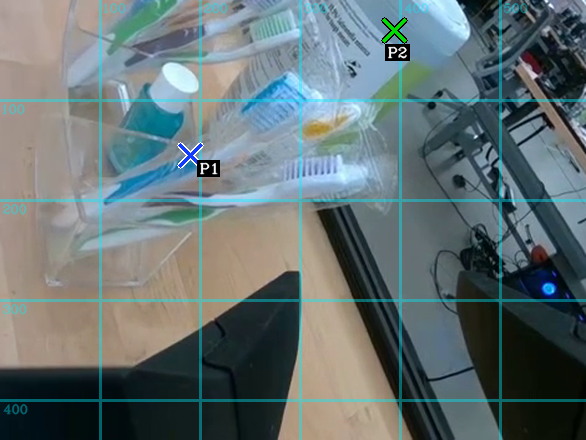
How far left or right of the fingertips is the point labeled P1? Maybe 0.074 m left.
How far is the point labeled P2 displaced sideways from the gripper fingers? Roughly 0.021 m right for the point labeled P2.
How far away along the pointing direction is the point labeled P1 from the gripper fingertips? 0.072 m or so.
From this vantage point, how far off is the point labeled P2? That's 0.237 m.
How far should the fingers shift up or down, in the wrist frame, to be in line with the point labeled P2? Move 0.077 m up.
